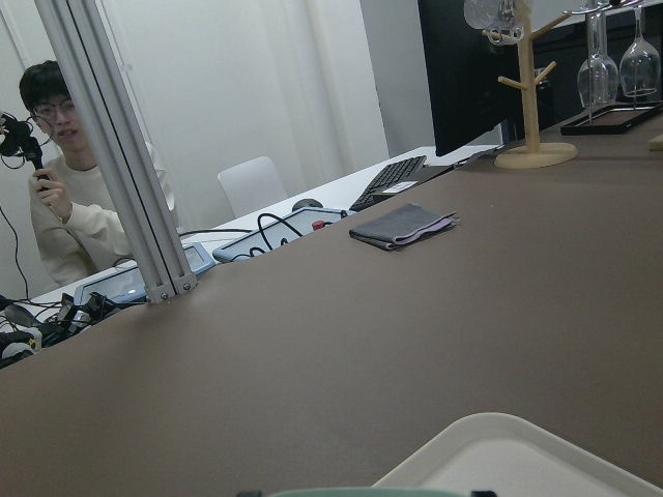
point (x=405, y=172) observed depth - 1.396 m
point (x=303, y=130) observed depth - 2.829 m
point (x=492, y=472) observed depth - 0.287 m
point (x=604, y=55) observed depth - 1.017 m
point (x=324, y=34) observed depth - 2.454 m
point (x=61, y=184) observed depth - 1.307 m
